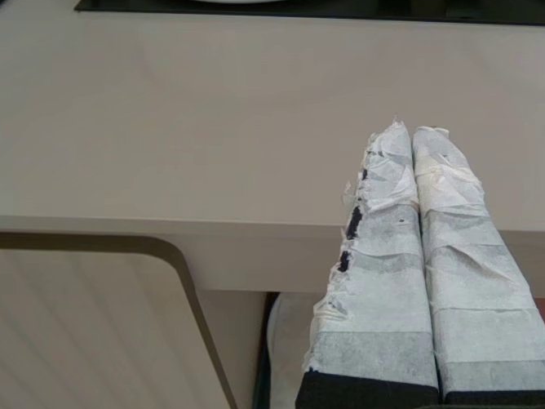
Q1. I'd like the distance from the camera to the surface at (267, 267).
(A) 76.7 cm (B) 41.1 cm
A1. B

Q2. Measure how far the surface at (173, 269) and the surface at (90, 133) are from each other.
(A) 7.6 cm (B) 2.5 cm (C) 13.2 cm (D) 4.3 cm
A2. C

Q3. I need to know: is the surface at (90, 133) over 110 cm from the camera?
(A) No (B) Yes
A3. A

Q4. Report the depth value at the surface at (2, 124).
(A) 13.8 cm (B) 25.4 cm (C) 47.0 cm
A4. C

Q5. Is the surface at (44, 150) more distant from the camera than 30 cm?
(A) No (B) Yes
A5. B

Q6. Can you tell how far the surface at (173, 269) is from the camera?
(A) 41.6 cm (B) 28.9 cm
A6. A

Q7. Roughly how far is the surface at (44, 150) from the surface at (510, 58) in the actual scene?
(A) 22.3 cm (B) 6.4 cm (C) 12.0 cm (D) 41.5 cm
A7. D

Q8. So how far away from us is the surface at (131, 162) in this picture?
(A) 42.5 cm (B) 79.4 cm (C) 22.7 cm
A8. A

